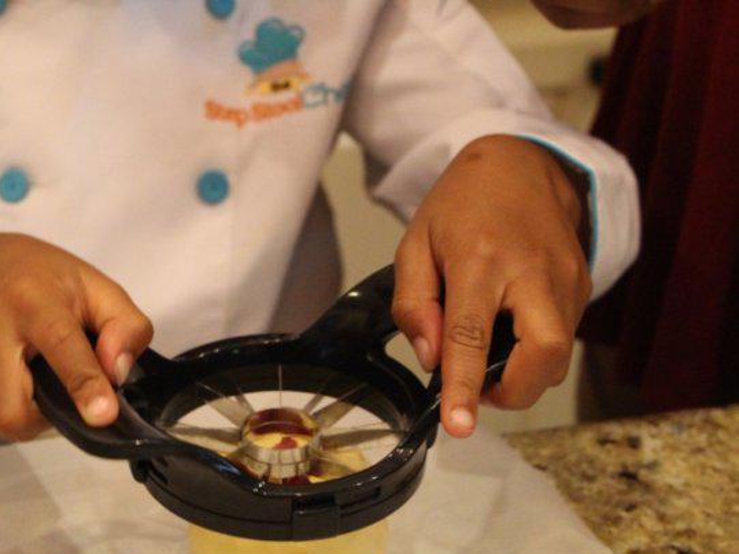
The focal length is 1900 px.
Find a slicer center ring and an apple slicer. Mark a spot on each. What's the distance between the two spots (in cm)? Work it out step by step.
Slicer center ring: at (280, 440), depth ≈ 70.4 cm
Apple slicer: at (279, 423), depth ≈ 71.0 cm
Difference across the image ≈ 0.7 cm
Depth difference = 71.0 − 70.4 = 0.6 cm
Total distance = √(difference across the image² + depth difference²) = √(0.7² + 0.6²) = 0.9 cm
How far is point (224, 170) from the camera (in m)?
0.940
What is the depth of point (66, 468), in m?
0.835
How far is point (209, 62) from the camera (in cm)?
91.4
